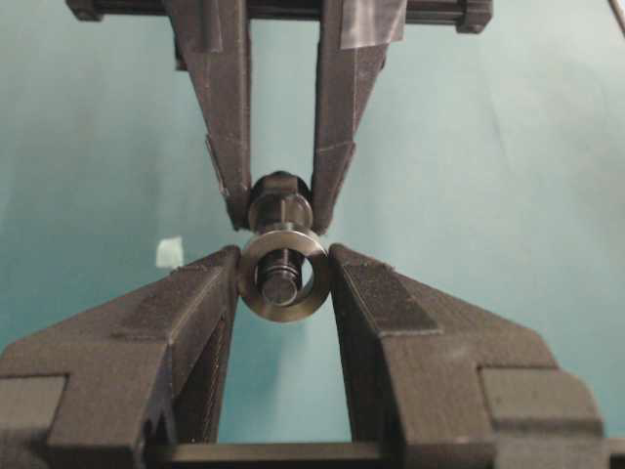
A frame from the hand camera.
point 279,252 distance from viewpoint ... 15.2 cm
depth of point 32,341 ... 8.0 cm
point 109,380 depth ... 7.3 cm
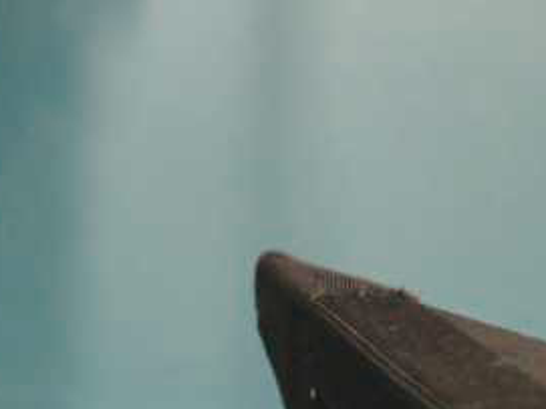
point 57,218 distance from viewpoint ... 28.2 cm
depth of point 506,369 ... 9.7 cm
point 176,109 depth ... 30.0 cm
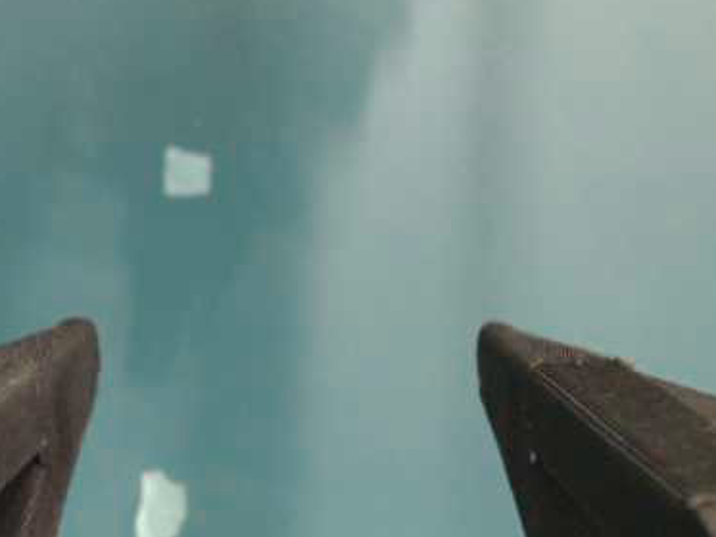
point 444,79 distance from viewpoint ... 32.4 cm
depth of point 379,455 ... 28.0 cm
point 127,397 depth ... 27.5 cm
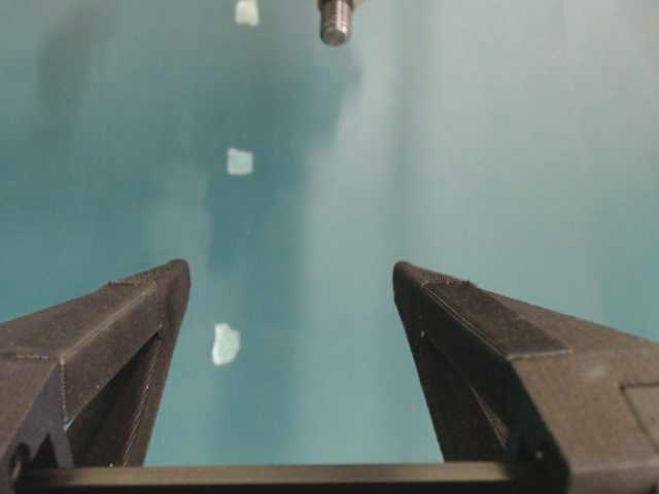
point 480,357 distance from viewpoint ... 9.2 cm
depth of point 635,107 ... 34.4 cm
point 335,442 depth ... 26.2 cm
